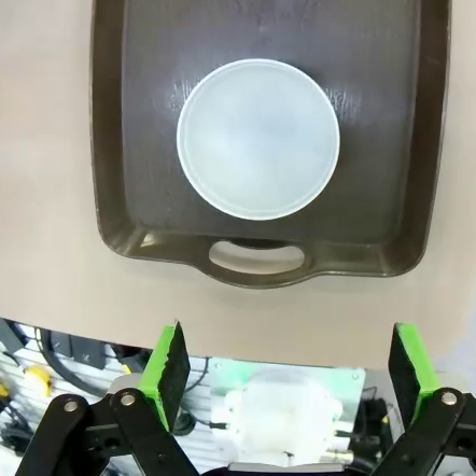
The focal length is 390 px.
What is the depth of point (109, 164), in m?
0.320
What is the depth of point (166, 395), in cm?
12.2
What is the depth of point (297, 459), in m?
0.462
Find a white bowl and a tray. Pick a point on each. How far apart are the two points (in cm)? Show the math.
White bowl: at (257, 125), depth ≈ 30.6 cm
Tray: at (365, 29), depth ≈ 28.1 cm
Difference in the image plane ≈ 11.6 cm
Depth difference = 30.6 − 28.1 = 2.5 cm
Total distance = √(difference in the image plane² + depth difference²) = √(11.6² + 2.5²) = 11.9 cm
